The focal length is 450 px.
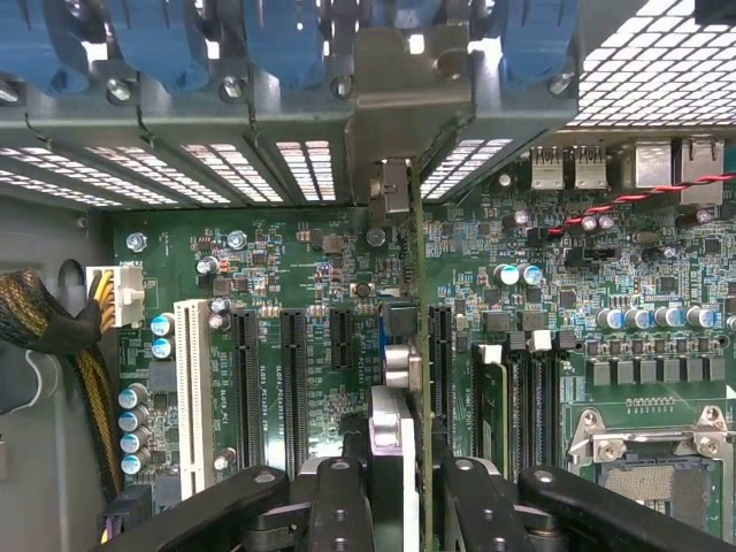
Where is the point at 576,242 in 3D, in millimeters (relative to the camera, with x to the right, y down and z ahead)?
(92, -17, 197)

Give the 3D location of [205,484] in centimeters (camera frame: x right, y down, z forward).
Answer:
(-6.5, 8.2, 18.1)

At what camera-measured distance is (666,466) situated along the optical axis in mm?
199

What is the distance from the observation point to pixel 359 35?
0.254ft

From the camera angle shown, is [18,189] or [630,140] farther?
[630,140]

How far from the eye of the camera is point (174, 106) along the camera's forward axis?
0.083 metres

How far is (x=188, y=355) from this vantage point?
179 millimetres

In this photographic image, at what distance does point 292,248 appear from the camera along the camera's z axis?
192mm

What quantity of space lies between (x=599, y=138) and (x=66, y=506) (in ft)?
0.793

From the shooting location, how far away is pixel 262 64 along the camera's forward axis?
7.4cm

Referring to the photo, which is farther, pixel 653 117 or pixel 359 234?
pixel 359 234

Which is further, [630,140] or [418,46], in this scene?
[630,140]

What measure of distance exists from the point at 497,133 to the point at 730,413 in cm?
19.5

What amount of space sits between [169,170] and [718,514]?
263mm

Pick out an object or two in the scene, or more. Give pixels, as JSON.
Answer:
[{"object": "gpu", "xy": [406, 344]}]

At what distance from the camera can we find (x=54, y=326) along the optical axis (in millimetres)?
127

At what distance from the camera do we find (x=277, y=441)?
19.3 cm
